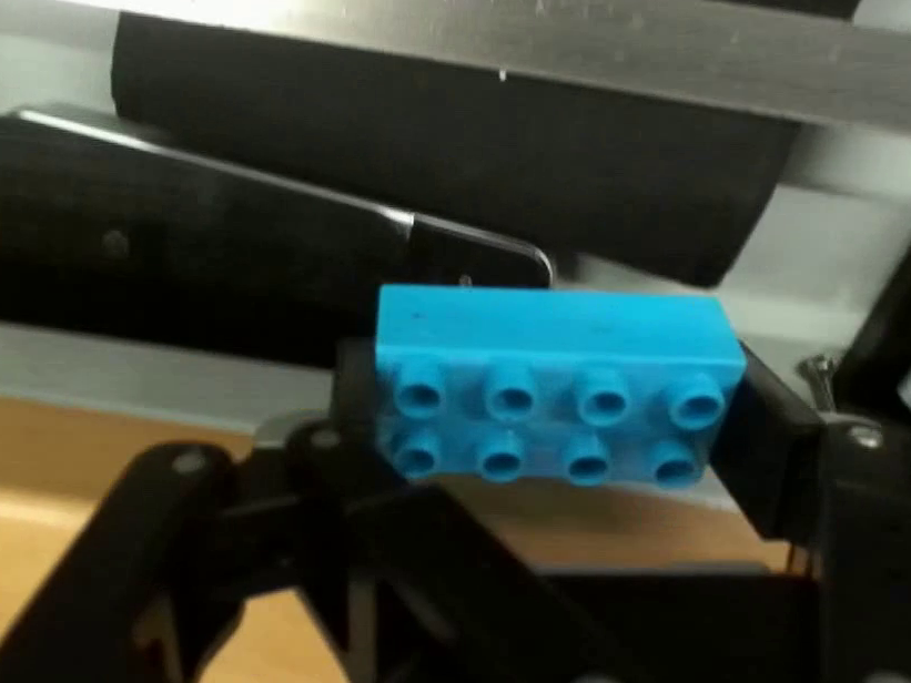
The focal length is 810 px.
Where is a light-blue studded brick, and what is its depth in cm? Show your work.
Location: (543, 383)
Endpoints: (378, 380), (732, 394)
Size in pixels = √((732 − 378)² + (394 − 380)²) = 354 px
True size ≈ 6.5 cm
Depth = focal length × true size / size in pixels = 810 × 6.5 / 354 = 14.9 cm
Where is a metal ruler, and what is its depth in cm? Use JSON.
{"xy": [799, 67], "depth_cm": 20.0}
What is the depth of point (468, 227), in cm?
26.1
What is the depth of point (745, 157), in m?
0.236
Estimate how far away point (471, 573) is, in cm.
8.5
